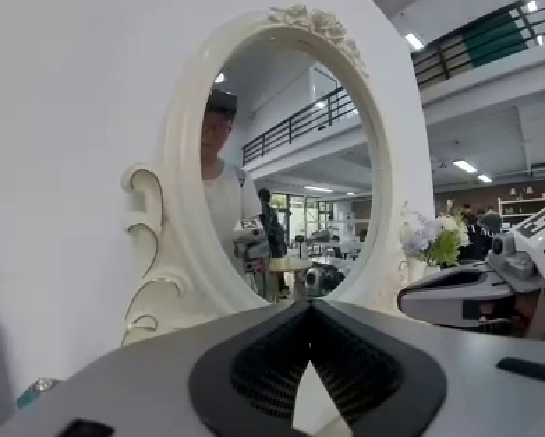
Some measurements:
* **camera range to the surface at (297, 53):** 379 millimeters
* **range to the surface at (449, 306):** 140 millimeters
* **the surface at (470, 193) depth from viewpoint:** 3587 millimeters
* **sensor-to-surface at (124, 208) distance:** 228 millimeters
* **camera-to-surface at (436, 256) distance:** 493 millimeters
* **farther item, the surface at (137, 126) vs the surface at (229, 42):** The surface at (229, 42)
